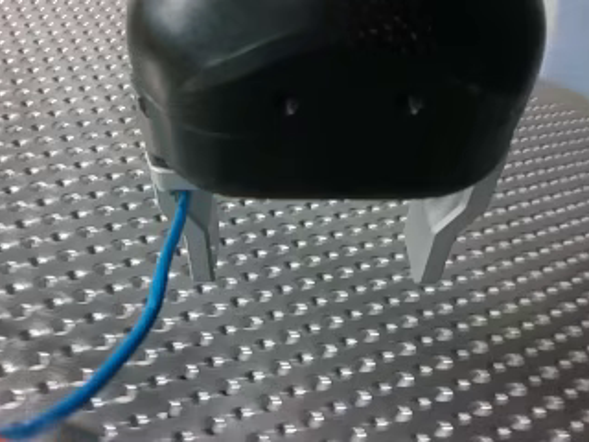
Tell which is farther away: the spot at 523,197 or the spot at 315,319. Tell me briefly.
=> The farther one is the spot at 523,197.
Tell which is farther away: the spot at 56,229 or the spot at 236,411. Tell me briefly.
=> The farther one is the spot at 56,229.
Tell which is farther away: the spot at 435,315 or the spot at 404,413. Tell me briefly.
=> The farther one is the spot at 435,315.
Tell me the distance from the viewpoint to the spot at 479,409. Tell me briefly.
=> Estimated at 28.0 cm.
How far from the spot at 404,413 is the spot at 479,409? Tell me briefly.
=> Roughly 4.3 cm in a straight line.
